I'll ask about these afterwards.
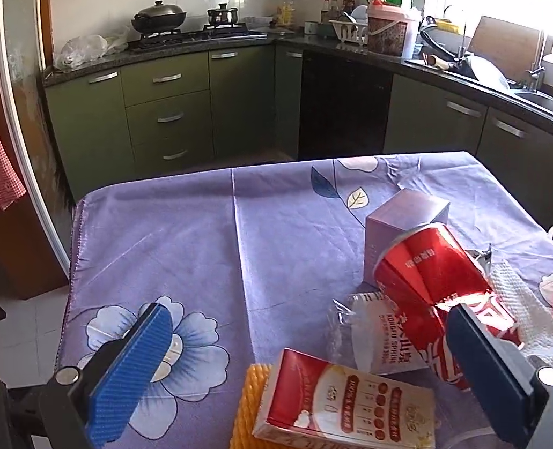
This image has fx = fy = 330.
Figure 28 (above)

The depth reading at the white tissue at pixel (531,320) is 21.8 centimetres.
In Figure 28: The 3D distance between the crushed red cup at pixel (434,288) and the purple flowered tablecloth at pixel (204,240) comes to 27.0 centimetres.
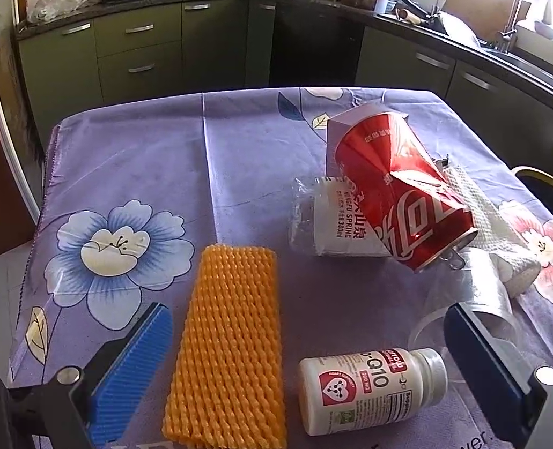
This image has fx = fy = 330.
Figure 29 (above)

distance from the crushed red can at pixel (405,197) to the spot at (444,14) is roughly 125.0 centimetres
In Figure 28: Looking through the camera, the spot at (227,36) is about 167.9 centimetres away.
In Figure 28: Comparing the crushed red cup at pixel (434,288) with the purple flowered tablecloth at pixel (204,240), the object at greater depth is the purple flowered tablecloth.
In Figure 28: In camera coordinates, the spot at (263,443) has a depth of 17.8 centimetres.
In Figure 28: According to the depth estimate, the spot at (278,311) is 30.1 centimetres from the camera.
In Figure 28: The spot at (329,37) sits 170.1 centimetres from the camera.
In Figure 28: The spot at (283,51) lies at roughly 163.7 centimetres from the camera.
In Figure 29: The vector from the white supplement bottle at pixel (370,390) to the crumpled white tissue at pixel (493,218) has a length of 20.9 centimetres.
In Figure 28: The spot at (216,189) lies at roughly 45.1 centimetres from the camera.
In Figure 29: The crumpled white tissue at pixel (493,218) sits 26.1 centimetres from the camera.
